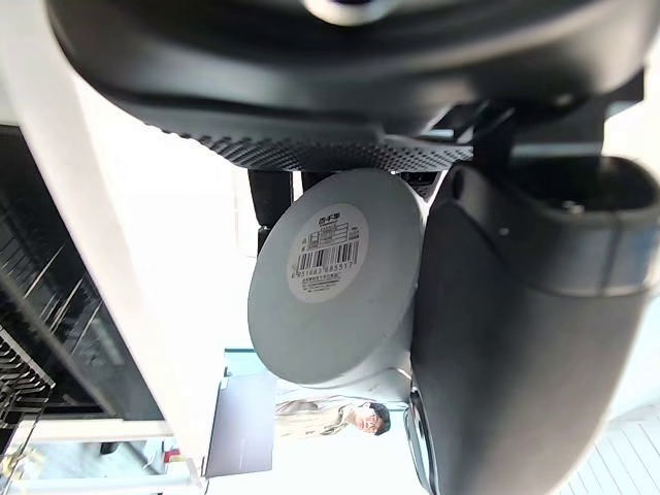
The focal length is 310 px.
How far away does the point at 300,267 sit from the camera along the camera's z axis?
0.094m

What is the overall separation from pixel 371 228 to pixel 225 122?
0.042 meters

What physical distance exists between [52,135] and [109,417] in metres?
0.588

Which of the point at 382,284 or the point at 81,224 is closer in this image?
the point at 382,284

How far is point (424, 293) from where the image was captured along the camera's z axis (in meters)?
0.065

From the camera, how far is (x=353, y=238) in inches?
3.30

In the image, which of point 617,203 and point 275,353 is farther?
point 275,353

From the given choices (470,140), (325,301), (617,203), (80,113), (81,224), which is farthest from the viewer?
(81,224)

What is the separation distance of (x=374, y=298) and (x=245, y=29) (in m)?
0.054

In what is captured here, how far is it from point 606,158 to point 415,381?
0.057m

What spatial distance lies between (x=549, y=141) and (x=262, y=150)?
2.59 inches

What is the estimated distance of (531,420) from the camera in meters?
0.050

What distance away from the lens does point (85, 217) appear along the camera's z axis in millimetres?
222

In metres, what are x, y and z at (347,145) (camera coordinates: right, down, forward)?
(0.001, -0.028, 0.074)

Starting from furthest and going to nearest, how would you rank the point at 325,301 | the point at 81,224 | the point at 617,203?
the point at 81,224 → the point at 325,301 → the point at 617,203

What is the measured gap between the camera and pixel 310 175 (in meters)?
0.108

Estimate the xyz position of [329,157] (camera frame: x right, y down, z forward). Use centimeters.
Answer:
(-0.4, -3.0, 8.7)

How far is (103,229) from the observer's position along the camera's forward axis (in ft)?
0.761

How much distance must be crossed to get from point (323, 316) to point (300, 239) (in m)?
0.030

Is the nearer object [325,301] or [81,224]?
[325,301]

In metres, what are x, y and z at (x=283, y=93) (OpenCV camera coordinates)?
(-0.010, -0.026, 0.048)

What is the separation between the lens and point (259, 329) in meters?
0.098

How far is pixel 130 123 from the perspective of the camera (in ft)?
0.788
